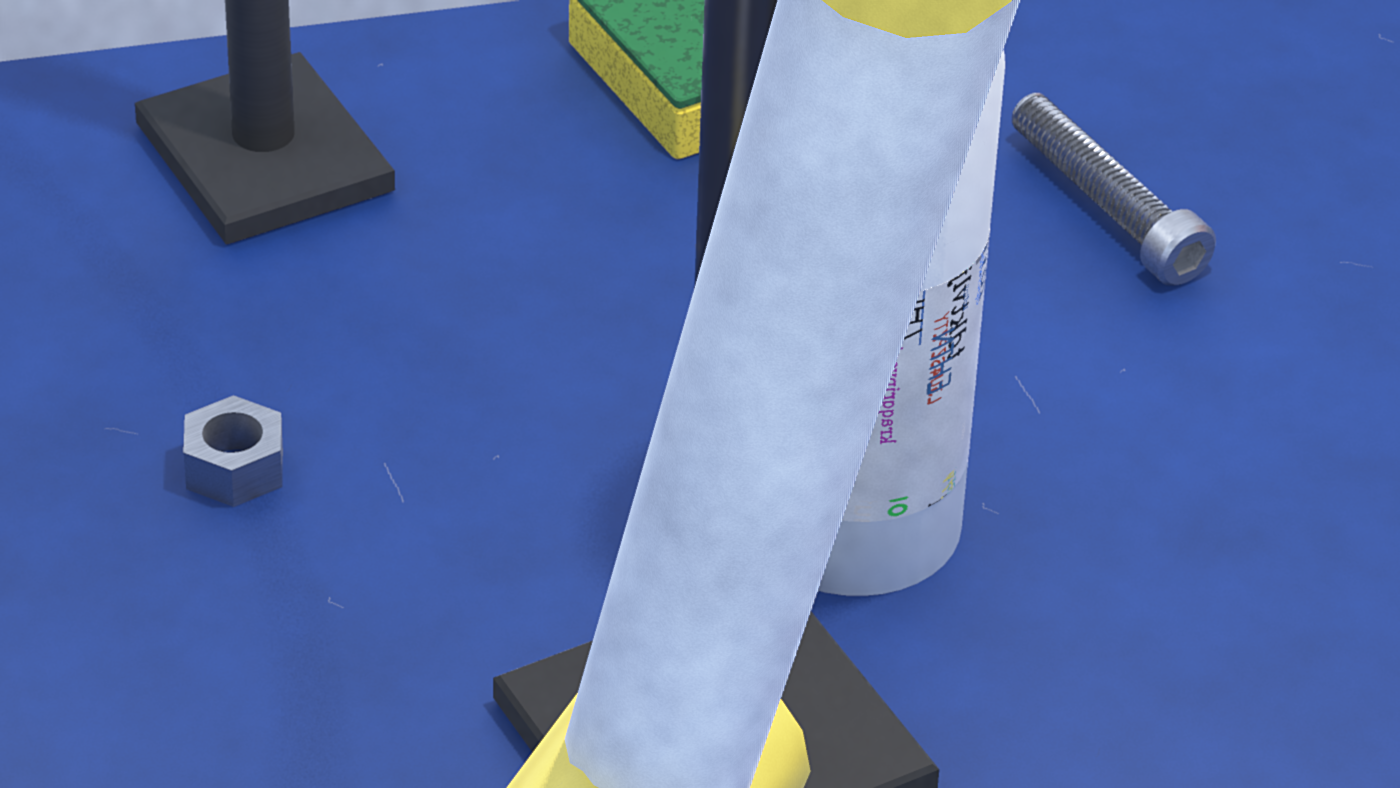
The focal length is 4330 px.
<question>Give me the direct distance from the point at 119,25 to the bolt at 1118,193. Answer in metres. Format: JSON</question>
<answer>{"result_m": 0.70}</answer>
<question>Let me know whether the nut at 233,433 is farther from the camera than 4 m. Format: JSON</question>
<answer>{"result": false}</answer>
<question>camera to the point at 83,455 distance pls
Answer in metres. Format: JSON</question>
<answer>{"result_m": 1.75}</answer>
<question>Given the point at 119,25 and the point at 125,294, return the one closer to the camera. Format: JSON</question>
<answer>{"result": "point at 125,294"}</answer>
<question>Let me check the distance from the nut at 233,433 to the point at 212,24. Answer in metres. Format: JSON</question>
<answer>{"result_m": 0.65}</answer>
<question>What's the z-distance of the bolt at 1118,193 from the camera, in metres? Format: JSON</question>
<answer>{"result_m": 1.86}</answer>
<question>Does the point at 263,83 appear closer to the camera than the point at 212,24 in this picture? Format: JSON</question>
<answer>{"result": true}</answer>
